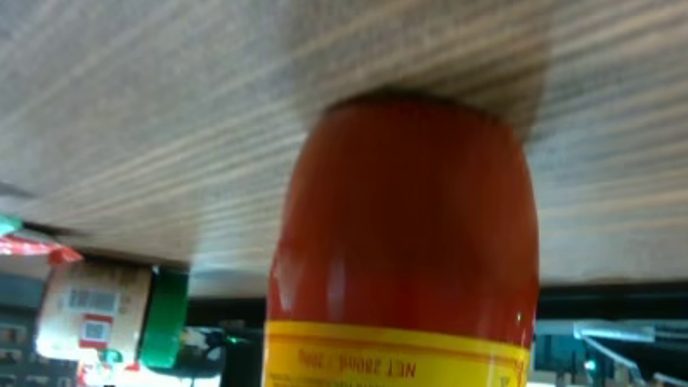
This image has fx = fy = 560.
Input: Could you estimate how far the spot at pixel x=113, y=108 is from the camera? Tell me briefly.
Output: Maybe 14.8cm.
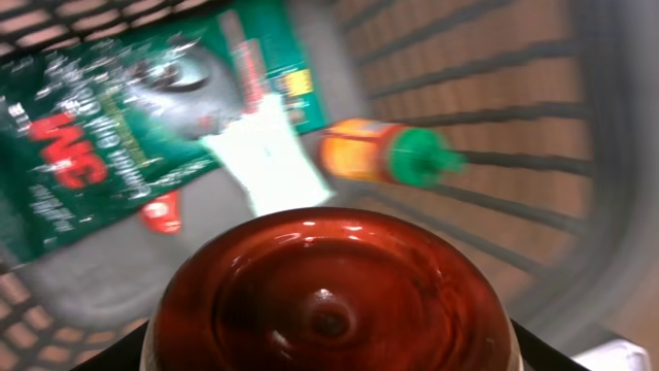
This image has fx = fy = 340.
Input: Could you estimate how far the spot at pixel x=183, y=64 is from the camera? Tell me briefly.
Output: Maybe 28.4cm.
